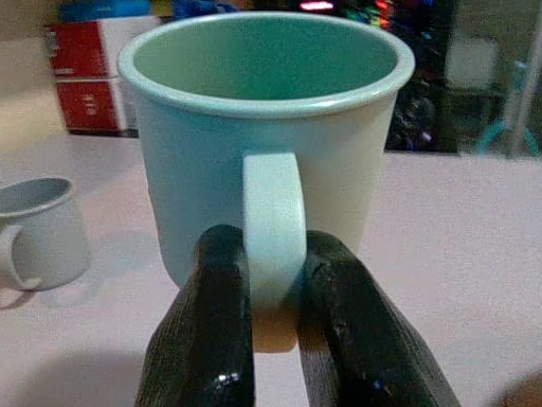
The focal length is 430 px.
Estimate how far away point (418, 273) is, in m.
0.35
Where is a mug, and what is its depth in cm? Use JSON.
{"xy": [31, 217], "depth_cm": 33.5}
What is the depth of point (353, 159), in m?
0.11
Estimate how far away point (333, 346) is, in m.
0.06
